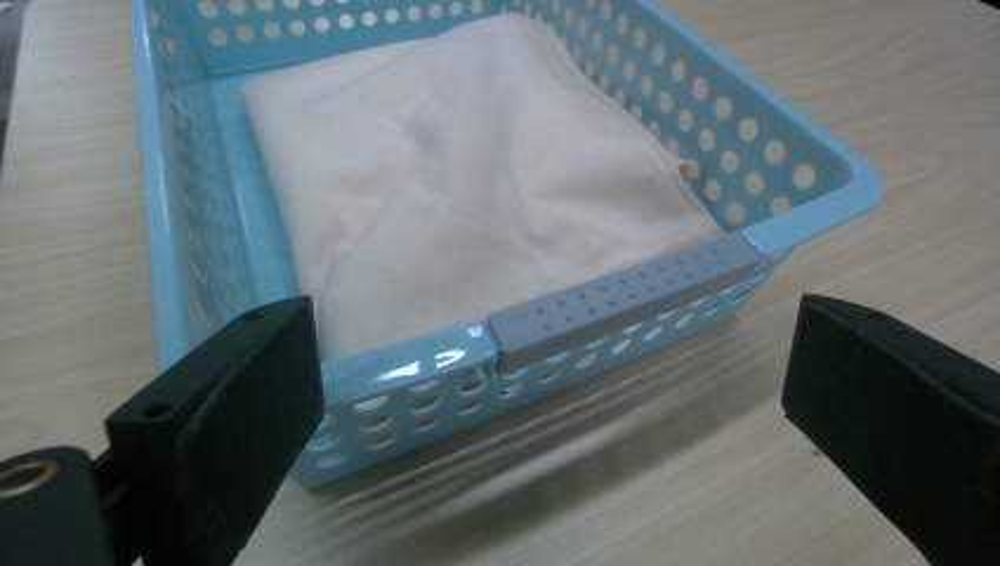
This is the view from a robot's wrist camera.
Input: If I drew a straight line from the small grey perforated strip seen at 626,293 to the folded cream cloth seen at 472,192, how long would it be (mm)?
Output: 100 mm.
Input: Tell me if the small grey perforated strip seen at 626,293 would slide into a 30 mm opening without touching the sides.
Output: Yes.
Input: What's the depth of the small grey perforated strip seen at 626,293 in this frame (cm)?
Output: 13 cm.
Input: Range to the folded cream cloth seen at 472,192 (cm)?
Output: 21 cm.
